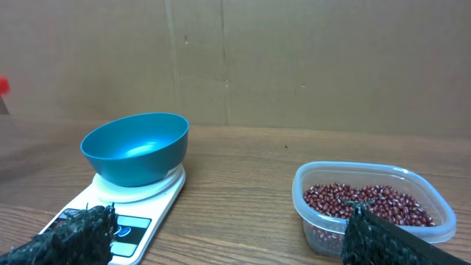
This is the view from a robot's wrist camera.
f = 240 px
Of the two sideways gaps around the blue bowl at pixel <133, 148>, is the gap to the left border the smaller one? Yes
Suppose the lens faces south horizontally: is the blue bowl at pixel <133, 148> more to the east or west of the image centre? East
